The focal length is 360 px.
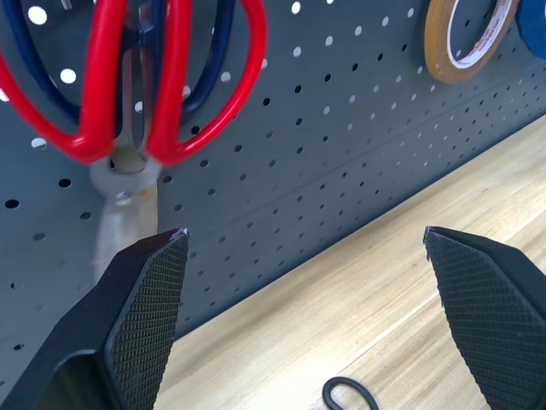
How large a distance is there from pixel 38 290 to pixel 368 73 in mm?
245

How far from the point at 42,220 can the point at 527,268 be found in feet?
0.65

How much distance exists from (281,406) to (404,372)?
96 millimetres

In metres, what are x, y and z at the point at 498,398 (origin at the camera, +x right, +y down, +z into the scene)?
(0.046, 0.040, 0.072)

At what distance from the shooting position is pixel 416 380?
0.27 metres

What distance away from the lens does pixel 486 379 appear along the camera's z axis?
0.248 ft

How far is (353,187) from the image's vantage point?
1.054ft

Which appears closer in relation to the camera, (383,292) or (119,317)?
(119,317)

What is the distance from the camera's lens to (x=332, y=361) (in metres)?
0.28

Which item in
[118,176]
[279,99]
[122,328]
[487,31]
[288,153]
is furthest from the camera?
[487,31]

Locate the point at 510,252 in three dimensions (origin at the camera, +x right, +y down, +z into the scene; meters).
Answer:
(0.051, 0.010, 0.076)

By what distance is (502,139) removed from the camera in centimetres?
45.4

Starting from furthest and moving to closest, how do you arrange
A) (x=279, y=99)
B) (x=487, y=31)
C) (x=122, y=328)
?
(x=487, y=31) > (x=279, y=99) > (x=122, y=328)

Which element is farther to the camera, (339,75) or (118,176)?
(339,75)

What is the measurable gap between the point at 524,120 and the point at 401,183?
0.759ft

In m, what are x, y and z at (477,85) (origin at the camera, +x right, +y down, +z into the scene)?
(0.192, -0.113, 0.333)

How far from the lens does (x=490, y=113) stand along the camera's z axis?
15.29 inches

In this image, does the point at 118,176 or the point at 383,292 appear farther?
the point at 383,292

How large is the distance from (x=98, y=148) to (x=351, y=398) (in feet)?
0.79

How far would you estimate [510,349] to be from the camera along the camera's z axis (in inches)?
2.66

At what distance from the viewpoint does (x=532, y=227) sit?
35.3 centimetres

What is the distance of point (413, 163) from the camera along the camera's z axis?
1.178 ft

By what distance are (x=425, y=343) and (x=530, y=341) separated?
0.817 feet
